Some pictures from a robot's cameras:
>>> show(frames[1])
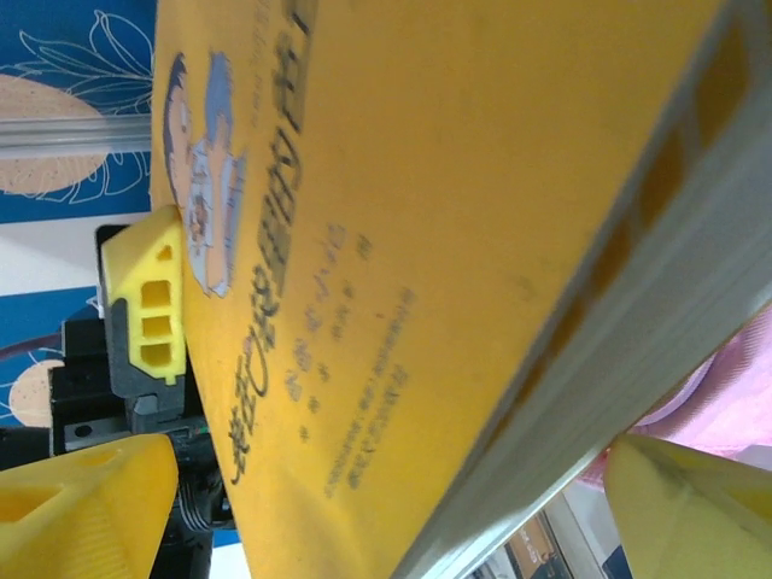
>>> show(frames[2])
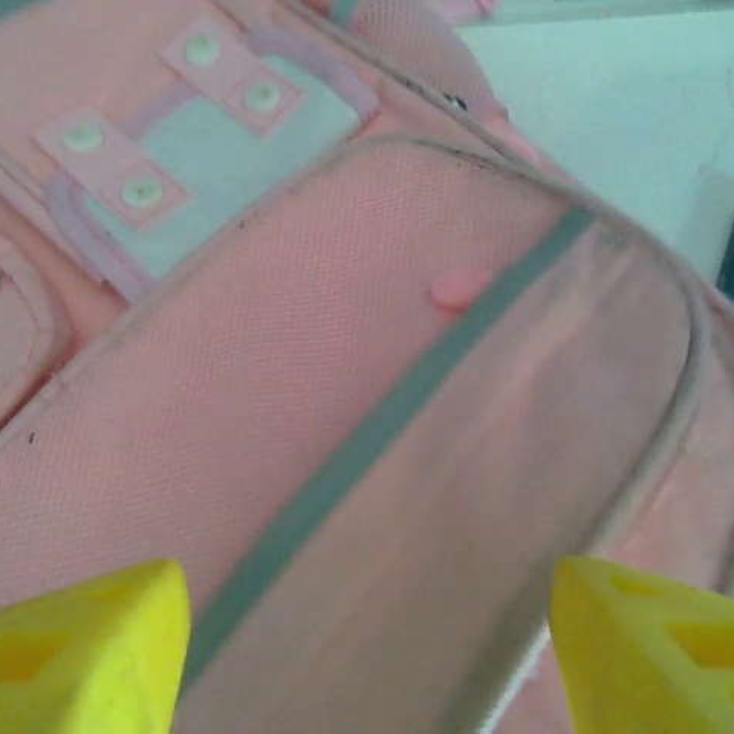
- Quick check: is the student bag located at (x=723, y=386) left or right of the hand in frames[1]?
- Right
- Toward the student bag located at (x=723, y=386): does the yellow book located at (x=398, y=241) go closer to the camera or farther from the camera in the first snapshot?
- Farther
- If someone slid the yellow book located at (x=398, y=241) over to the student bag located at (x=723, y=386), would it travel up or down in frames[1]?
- Down
